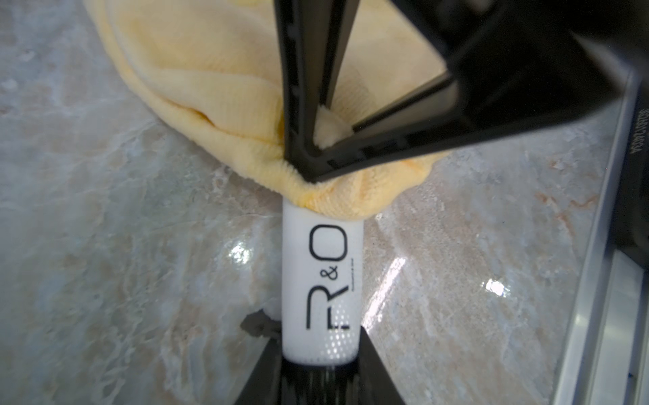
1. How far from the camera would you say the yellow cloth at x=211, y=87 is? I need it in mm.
The depth of the yellow cloth at x=211, y=87 is 87 mm.
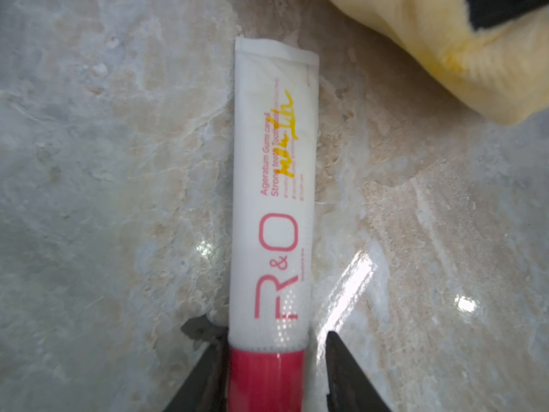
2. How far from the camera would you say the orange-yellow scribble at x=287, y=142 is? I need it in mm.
The depth of the orange-yellow scribble at x=287, y=142 is 102 mm.
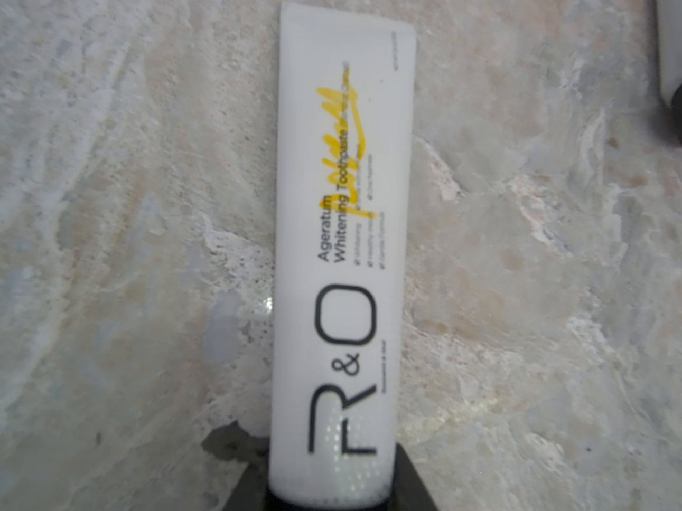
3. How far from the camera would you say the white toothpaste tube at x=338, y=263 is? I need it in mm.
The depth of the white toothpaste tube at x=338, y=263 is 84 mm.
